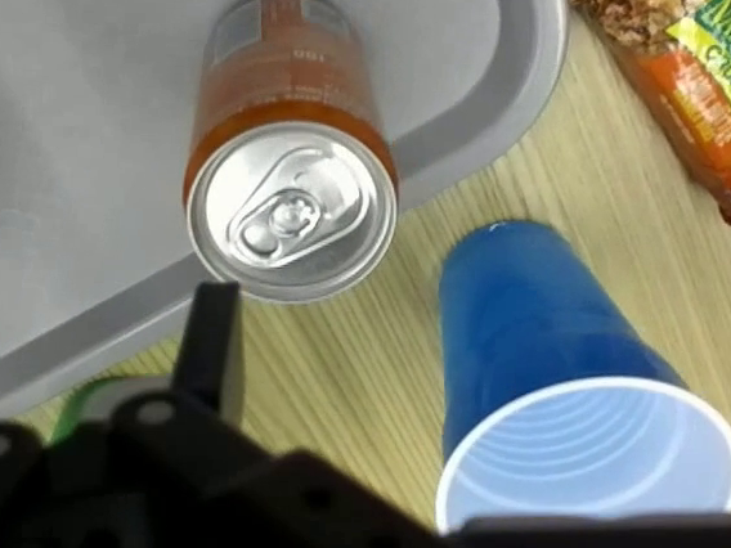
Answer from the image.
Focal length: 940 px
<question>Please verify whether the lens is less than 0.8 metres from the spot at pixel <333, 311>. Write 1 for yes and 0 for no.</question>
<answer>1</answer>
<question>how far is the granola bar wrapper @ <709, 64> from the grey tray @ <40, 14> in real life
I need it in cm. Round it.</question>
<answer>23 centimetres</answer>
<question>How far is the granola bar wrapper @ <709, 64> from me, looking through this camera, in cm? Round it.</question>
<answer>32 centimetres</answer>
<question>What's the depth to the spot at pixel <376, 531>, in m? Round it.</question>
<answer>0.09 metres</answer>
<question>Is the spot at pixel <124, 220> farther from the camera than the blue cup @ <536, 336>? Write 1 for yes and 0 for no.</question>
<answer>1</answer>
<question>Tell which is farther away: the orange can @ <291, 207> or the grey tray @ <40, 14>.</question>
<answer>the grey tray</answer>
